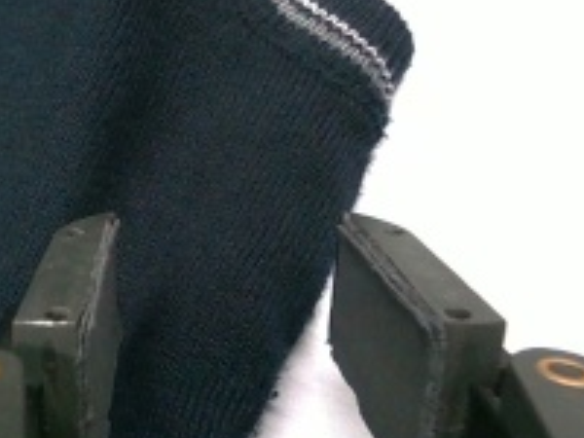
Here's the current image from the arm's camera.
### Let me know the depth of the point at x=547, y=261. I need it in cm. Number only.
15.4

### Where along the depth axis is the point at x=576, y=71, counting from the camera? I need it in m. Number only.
0.173

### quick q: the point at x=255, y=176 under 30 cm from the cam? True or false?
True.

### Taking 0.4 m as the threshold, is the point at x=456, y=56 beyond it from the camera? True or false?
False.

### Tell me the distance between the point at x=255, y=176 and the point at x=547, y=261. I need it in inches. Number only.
2.7

